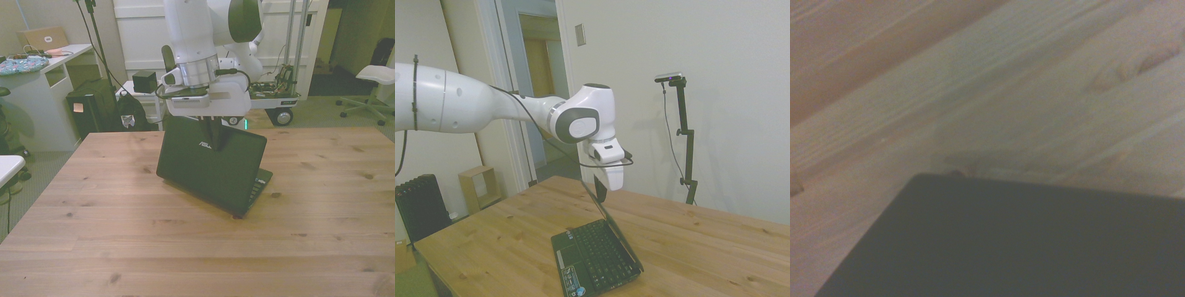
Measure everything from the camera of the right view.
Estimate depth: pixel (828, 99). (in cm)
About 32.2 cm from the camera.

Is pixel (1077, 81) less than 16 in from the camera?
yes

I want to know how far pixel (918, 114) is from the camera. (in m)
The camera is 0.307 m from pixel (918, 114).

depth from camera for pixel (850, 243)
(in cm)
It's 31.3 cm away.

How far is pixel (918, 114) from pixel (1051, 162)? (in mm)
About 114 mm, straight-line.

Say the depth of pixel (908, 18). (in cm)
It's about 31.3 cm away.

